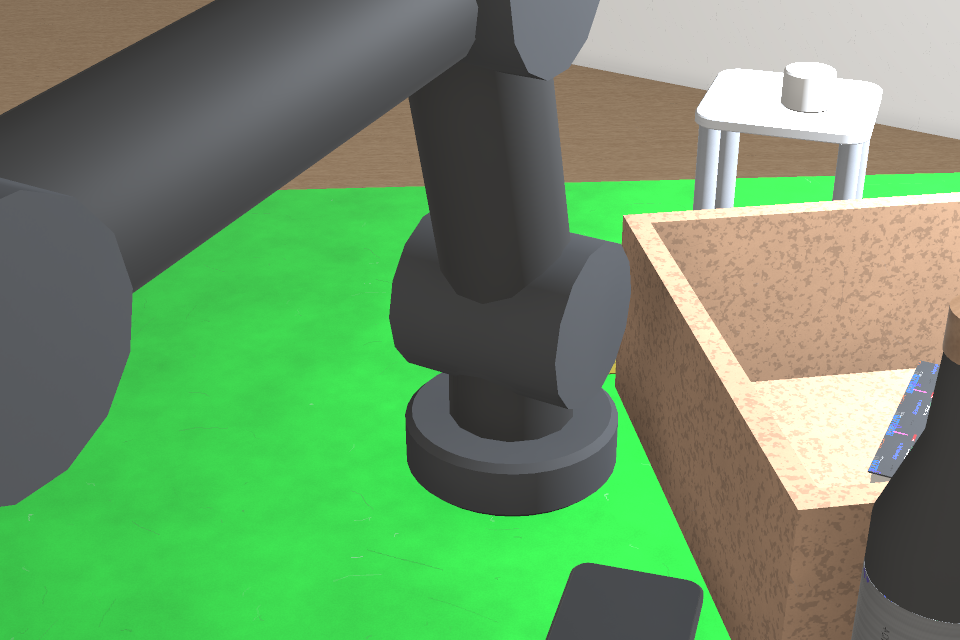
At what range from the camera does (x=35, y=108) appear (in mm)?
443

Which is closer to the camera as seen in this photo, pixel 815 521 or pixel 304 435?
pixel 815 521

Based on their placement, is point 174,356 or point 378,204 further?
point 378,204

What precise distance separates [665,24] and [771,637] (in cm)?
306.0

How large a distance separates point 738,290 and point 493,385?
18.8 cm

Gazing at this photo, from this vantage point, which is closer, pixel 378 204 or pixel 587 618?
pixel 587 618

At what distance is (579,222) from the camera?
1109 millimetres

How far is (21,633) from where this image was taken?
68.3cm

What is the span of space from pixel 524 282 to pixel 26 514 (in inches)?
12.14

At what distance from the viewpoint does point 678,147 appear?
318.3cm

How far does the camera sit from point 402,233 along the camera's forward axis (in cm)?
109.3

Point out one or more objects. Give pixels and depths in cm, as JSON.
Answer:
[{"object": "cylinder", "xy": [808, 87], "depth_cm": 95.5}]

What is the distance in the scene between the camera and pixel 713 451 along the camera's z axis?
68.1 centimetres

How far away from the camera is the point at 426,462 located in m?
0.771

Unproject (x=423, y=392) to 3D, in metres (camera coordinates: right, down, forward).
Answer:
(-0.033, 0.043, 0.814)

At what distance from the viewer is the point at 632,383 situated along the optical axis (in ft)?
2.750

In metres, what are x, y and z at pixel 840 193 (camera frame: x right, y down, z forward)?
(0.249, -0.087, 0.954)

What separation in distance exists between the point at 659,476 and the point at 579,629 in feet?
0.475
